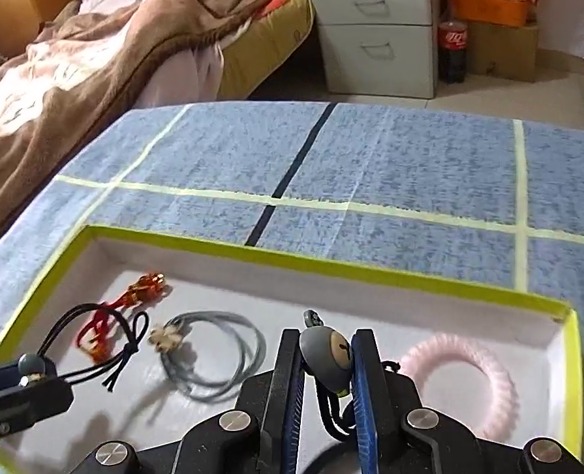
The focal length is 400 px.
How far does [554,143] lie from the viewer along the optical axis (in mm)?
242

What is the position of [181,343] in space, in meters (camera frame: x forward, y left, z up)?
(0.193, 0.057, -0.053)

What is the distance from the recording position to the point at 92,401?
0.182 metres

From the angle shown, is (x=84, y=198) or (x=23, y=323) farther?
(x=84, y=198)

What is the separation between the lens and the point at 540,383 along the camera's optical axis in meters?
0.141

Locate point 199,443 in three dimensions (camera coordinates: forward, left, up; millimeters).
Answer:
(71, 19, -41)

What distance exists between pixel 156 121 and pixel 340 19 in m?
1.000

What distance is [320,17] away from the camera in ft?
3.834

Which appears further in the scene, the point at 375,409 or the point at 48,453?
the point at 48,453

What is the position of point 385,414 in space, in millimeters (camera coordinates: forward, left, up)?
(79, -20, -38)

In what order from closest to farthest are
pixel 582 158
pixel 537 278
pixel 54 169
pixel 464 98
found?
1. pixel 537 278
2. pixel 582 158
3. pixel 54 169
4. pixel 464 98

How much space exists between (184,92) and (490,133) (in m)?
0.641

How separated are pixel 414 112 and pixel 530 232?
0.143m

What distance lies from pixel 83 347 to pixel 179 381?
0.212 ft

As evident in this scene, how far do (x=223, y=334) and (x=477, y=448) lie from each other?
0.491ft

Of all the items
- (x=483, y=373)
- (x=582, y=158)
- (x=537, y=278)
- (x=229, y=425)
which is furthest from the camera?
(x=582, y=158)

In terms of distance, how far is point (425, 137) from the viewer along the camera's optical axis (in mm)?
270

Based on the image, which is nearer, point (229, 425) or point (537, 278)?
point (229, 425)

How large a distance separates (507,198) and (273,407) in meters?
0.200

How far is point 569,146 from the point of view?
0.237 meters

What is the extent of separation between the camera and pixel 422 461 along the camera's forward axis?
0.223ft

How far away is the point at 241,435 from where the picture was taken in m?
0.073

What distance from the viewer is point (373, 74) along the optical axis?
1.262 meters
